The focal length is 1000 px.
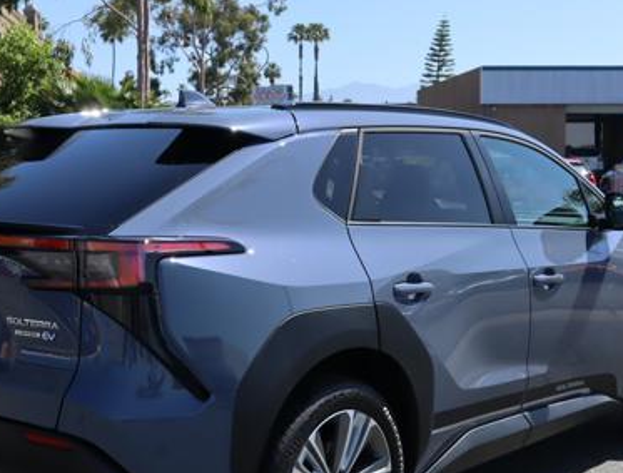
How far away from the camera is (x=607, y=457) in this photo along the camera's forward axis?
5.45 meters

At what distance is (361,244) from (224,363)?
2.64 ft

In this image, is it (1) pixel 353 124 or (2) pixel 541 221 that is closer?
(1) pixel 353 124

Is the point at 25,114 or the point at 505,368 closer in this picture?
the point at 505,368

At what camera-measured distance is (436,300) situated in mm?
3816

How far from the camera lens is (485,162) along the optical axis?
450cm

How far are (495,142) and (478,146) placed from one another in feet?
0.58

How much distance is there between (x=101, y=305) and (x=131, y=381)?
0.25m

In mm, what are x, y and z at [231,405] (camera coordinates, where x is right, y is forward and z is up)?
(-245, 3045, -517)

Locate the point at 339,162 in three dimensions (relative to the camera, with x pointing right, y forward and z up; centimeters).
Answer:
(10, 373, 27)

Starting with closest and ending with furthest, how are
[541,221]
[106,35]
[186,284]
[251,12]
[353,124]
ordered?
[186,284], [353,124], [541,221], [106,35], [251,12]

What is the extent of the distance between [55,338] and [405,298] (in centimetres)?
130

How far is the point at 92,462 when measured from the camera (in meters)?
2.90

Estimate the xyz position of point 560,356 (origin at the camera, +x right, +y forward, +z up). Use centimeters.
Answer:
(113, 461, -55)

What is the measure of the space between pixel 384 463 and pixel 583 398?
1557 millimetres

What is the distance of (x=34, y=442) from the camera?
9.79ft

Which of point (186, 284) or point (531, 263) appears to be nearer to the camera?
point (186, 284)

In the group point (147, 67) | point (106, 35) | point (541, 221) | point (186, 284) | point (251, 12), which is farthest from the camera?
point (251, 12)

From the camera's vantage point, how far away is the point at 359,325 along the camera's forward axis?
344cm

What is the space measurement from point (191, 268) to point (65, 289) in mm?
385

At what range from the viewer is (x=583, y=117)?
58074 mm

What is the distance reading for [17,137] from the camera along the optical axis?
13.2 feet

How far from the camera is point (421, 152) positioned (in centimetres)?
418
